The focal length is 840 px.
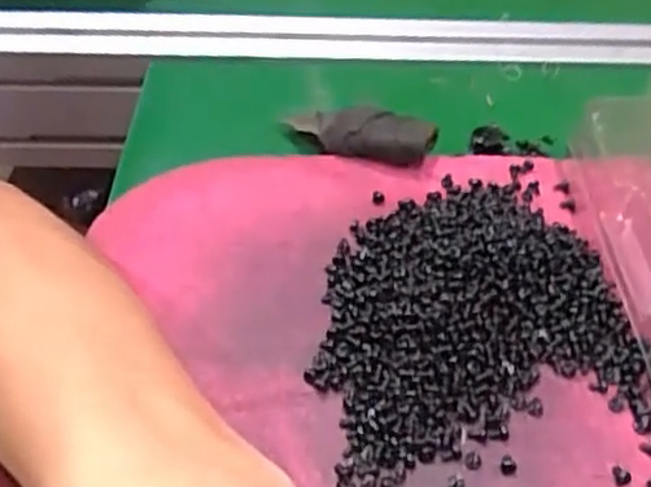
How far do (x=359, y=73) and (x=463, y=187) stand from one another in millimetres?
112

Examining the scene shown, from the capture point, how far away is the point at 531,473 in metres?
0.27

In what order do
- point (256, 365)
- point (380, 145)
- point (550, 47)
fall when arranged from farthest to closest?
1. point (550, 47)
2. point (380, 145)
3. point (256, 365)

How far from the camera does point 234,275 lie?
32.5 cm

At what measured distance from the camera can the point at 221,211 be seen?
347 mm

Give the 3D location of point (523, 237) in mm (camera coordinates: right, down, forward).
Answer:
(77, -3, 320)

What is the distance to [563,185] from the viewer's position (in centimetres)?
35.6

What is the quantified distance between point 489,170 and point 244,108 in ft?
0.51

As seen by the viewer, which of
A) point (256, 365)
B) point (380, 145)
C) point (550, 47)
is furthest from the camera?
point (550, 47)

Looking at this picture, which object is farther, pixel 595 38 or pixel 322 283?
pixel 595 38

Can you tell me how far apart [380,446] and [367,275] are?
6.8 cm

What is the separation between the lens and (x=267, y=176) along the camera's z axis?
363mm

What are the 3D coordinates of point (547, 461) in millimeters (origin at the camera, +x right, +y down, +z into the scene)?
(72, 70, 272)

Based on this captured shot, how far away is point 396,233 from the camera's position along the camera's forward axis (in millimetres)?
329

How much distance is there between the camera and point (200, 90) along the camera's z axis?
0.45 metres

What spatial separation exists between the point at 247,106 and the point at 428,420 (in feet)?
0.76

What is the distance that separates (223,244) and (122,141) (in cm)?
18.4

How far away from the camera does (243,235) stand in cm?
33.9

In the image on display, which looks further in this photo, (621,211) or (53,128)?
(53,128)

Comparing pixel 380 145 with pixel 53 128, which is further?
pixel 53 128

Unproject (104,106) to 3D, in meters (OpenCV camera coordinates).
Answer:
(-0.122, -0.077, 0.472)

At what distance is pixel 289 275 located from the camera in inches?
12.74

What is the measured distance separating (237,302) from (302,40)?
0.19 meters
